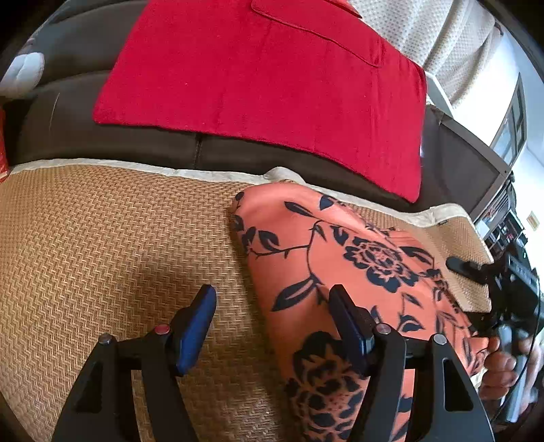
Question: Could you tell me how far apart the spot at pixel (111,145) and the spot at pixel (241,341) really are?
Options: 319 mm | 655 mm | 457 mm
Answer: 319 mm

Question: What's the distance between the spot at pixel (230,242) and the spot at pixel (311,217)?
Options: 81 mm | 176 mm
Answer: 81 mm

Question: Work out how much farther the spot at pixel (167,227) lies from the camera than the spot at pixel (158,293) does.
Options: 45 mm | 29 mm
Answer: 45 mm

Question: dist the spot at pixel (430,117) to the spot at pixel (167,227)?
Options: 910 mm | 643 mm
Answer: 910 mm

